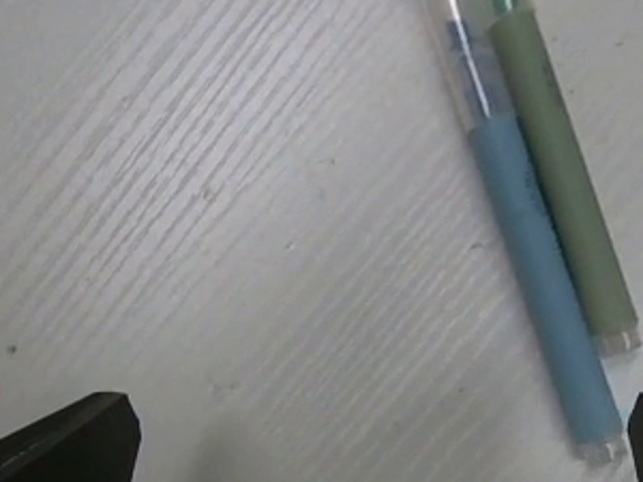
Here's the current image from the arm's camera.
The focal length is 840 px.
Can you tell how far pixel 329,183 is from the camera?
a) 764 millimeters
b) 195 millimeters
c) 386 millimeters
b) 195 millimeters
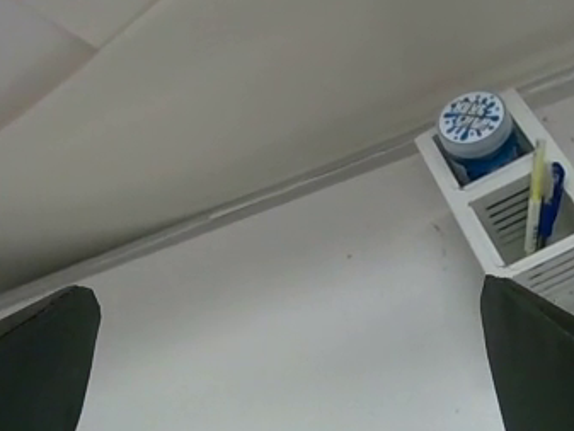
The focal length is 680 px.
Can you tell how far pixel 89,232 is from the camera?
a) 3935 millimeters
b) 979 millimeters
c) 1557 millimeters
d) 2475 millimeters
b) 979 millimeters
